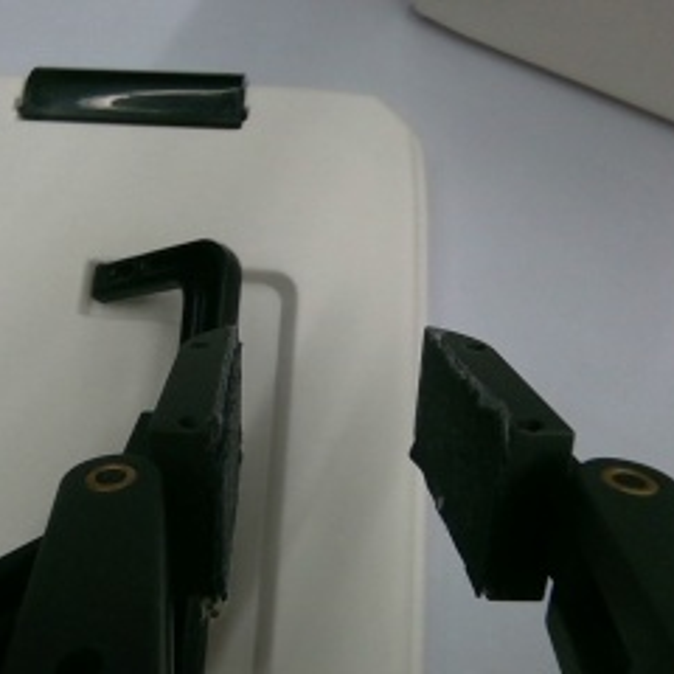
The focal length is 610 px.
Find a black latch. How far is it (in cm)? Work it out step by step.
Pixel: (133, 94)
Opposite edges: (24, 94), (243, 101)
Size in the image = sqrt((243 - 24)^2 + (101 - 94)^2) = 219 px
Real size ≈ 6.8 cm
Depth = focal length * real size / size in the image = 610 * 6.8 / 219 = 18.9 cm
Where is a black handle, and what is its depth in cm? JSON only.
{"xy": [167, 265], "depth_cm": 15.6}
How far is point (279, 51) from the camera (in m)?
0.221
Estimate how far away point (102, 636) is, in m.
0.050
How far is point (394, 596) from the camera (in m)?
0.147
